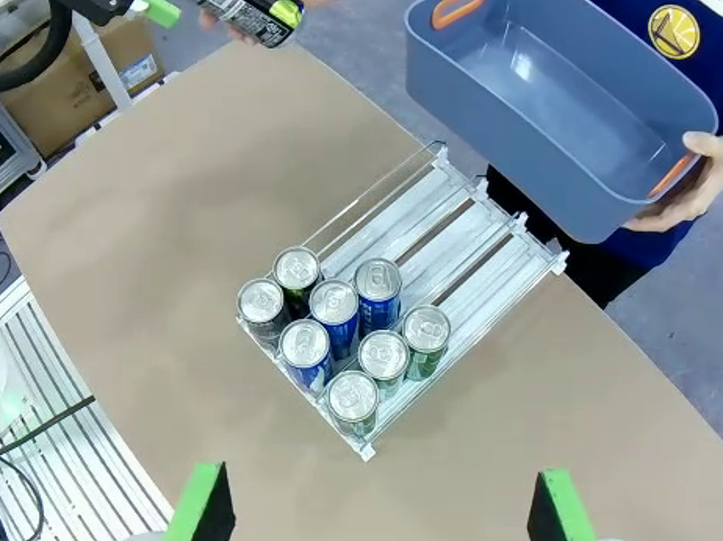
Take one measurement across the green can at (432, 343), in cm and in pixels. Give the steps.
Real size ≈ 4.2 cm
Endpoints: (407, 343), (448, 343)
Size in the image = 448 − 407 = 41 px
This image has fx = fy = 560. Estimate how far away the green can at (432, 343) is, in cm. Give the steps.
Distance from the camera = focal length × real size ÷ size in the image = 560 × 4.2 ÷ 41 = 57.4 cm
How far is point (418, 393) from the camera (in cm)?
69.3
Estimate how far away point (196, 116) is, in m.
0.842
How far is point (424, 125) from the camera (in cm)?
189.5
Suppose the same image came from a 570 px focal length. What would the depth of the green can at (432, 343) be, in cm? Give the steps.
Distance from the camera = focal length × real size ÷ size in the image = 570 × 4.2 ÷ 41 = 58.4 cm
